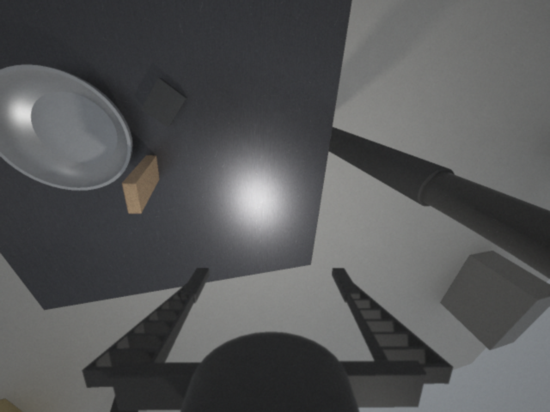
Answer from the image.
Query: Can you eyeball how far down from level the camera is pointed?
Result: 57°
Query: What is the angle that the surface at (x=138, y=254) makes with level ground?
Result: 0°
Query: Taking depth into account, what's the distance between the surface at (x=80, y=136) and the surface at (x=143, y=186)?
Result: 11.3 cm
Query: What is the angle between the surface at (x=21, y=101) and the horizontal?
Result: 39°
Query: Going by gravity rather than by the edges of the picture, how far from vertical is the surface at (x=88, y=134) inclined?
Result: 90°
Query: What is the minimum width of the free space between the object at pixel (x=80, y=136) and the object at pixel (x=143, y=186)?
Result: 1.0 cm
